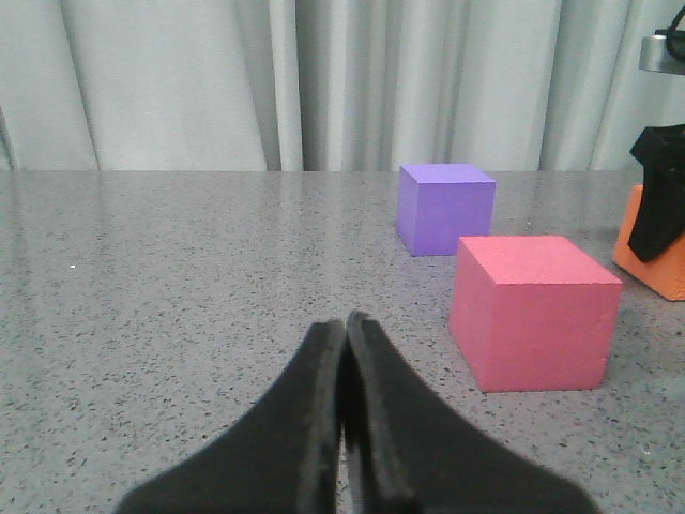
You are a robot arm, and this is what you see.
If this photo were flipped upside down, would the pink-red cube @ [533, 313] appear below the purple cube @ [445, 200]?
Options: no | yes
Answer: no
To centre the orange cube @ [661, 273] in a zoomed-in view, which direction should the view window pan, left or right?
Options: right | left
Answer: right
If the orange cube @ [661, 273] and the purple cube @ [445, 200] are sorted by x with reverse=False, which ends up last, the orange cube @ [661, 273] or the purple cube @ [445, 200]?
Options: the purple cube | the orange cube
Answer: the orange cube
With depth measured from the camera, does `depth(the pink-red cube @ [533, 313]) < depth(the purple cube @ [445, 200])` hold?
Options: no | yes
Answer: yes
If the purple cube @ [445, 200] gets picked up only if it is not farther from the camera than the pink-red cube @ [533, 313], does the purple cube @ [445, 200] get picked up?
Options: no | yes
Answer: no
